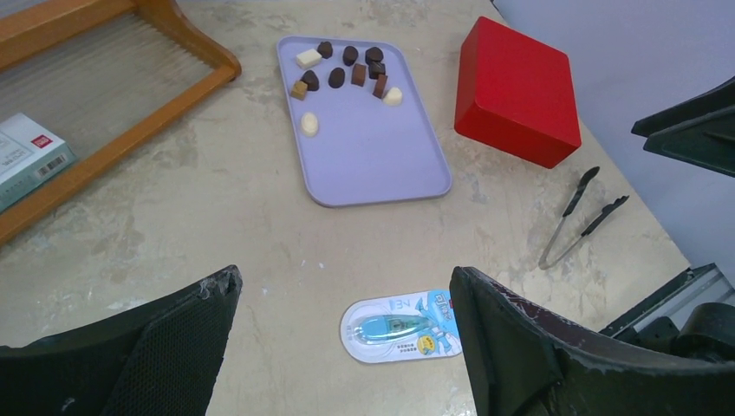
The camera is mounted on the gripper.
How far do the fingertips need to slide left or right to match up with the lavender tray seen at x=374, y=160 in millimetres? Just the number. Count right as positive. +9
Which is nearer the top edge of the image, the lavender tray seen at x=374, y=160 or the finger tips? the lavender tray seen at x=374, y=160
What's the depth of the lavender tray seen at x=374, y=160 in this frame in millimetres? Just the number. 538
